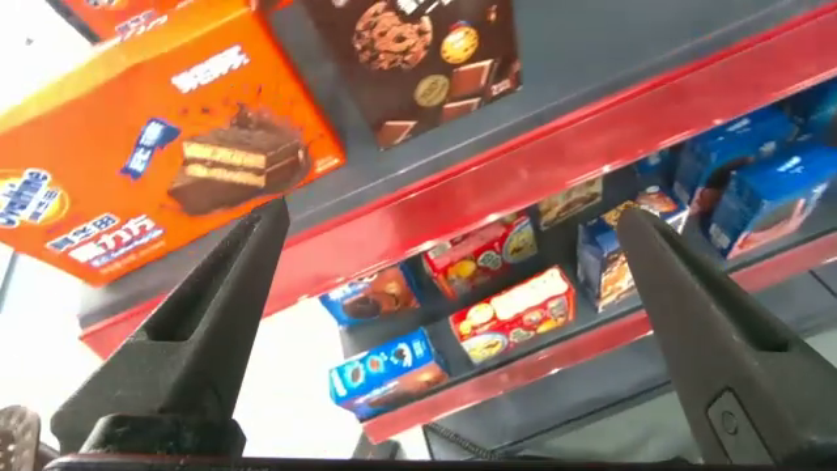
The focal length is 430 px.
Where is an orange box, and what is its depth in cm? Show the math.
Location: (178, 131)
Edge pixels: (99, 53), (193, 238)
Span in the image = √((193 - 99)² + (238 - 53)²) = 208 px
Real span ≈ 10.2 cm
Depth = focal length · real span / span in the image = 430 · 10.2 / 208 = 21.1 cm
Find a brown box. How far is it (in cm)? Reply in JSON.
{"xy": [425, 51], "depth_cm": 19.9}
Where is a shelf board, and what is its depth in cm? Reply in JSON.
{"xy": [632, 87], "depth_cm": 21.8}
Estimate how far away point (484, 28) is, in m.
0.199
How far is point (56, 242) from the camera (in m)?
0.217
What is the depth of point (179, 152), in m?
0.205
